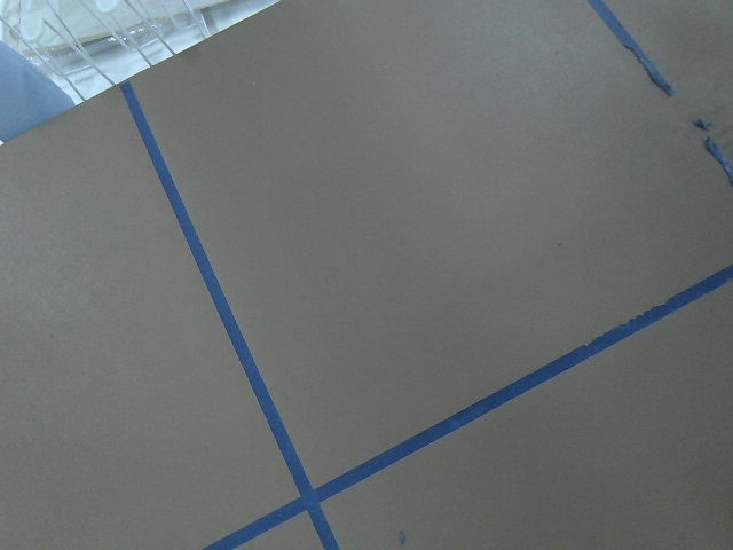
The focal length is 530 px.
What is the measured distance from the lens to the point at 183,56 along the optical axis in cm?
48.8

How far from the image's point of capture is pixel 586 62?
0.449 meters

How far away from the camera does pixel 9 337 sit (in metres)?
0.442

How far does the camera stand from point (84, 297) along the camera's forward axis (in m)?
0.444

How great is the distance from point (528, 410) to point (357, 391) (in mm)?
127

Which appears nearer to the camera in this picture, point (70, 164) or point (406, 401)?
point (406, 401)

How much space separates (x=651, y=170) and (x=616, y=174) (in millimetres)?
27

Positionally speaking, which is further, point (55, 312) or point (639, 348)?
point (55, 312)

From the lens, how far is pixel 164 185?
460 millimetres

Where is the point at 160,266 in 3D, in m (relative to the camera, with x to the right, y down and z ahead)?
(-0.171, -0.010, 0.443)

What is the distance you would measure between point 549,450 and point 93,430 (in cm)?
34.7

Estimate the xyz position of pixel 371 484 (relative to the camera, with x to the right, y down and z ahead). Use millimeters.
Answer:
(3, 151, 389)

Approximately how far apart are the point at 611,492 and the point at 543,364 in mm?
97

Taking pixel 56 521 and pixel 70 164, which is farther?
pixel 70 164

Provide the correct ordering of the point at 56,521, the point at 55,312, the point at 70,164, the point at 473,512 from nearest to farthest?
the point at 473,512
the point at 56,521
the point at 55,312
the point at 70,164

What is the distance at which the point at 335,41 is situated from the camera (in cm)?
47.6

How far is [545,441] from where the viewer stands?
385 mm

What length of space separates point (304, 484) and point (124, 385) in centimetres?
16.4

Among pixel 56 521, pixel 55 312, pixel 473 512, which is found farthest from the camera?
pixel 55 312

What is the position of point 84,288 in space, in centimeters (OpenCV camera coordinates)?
(-23.7, 0.8, 44.6)

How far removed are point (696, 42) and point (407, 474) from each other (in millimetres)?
425

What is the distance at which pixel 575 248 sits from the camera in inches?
16.32

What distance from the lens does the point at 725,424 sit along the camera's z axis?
1.232 feet
